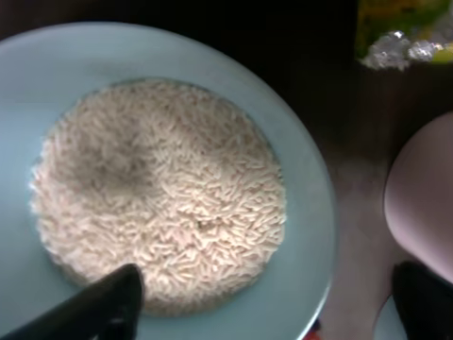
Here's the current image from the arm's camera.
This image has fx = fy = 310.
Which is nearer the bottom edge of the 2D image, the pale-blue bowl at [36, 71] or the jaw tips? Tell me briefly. The jaw tips are nearer the bottom of the 2D image than the pale-blue bowl at [36, 71].
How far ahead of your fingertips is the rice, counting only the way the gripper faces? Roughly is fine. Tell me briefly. 3 cm along the approach axis.
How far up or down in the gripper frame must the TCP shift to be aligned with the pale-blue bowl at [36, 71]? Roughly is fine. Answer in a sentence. Move the gripper 6 cm up.
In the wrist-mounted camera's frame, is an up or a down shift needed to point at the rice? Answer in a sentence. Camera frame says up.
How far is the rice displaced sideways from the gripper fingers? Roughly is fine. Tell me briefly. Estimate: 4 cm to the left.
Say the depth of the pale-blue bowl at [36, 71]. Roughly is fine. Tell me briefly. 8 cm or so.
